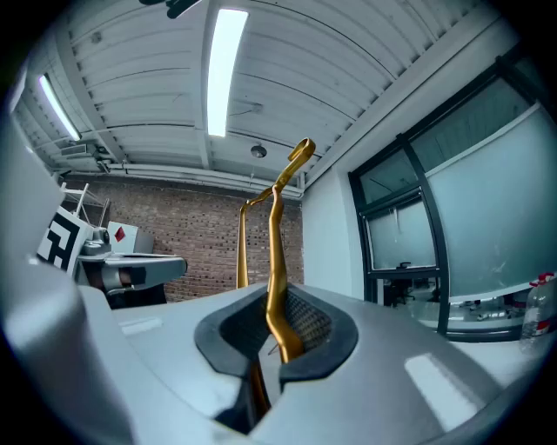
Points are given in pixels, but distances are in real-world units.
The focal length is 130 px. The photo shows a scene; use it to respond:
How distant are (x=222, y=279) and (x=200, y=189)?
5.270ft

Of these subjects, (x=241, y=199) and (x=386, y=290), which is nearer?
(x=386, y=290)

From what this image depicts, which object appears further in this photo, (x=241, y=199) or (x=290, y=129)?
(x=241, y=199)

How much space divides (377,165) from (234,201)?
2.366 metres

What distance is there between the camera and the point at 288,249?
235.4 cm

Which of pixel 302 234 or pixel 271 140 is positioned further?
pixel 302 234

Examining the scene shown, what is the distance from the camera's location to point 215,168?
7.269 feet

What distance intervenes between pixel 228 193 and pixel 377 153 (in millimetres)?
2460

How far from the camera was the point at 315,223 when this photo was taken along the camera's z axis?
7.216ft

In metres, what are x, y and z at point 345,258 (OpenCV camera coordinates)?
(0.764, 0.460, 1.468)

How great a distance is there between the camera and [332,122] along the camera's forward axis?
137.8cm

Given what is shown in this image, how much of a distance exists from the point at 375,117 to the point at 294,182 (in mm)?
1794

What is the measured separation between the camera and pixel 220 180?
2.000 meters

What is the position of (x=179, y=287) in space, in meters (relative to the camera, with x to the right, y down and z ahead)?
(-1.531, 0.989, 1.523)

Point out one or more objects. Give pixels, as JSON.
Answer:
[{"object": "gold wire", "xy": [275, 253]}]

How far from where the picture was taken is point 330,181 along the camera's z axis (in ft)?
6.383

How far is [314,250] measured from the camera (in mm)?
2114

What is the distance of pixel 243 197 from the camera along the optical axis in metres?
2.358
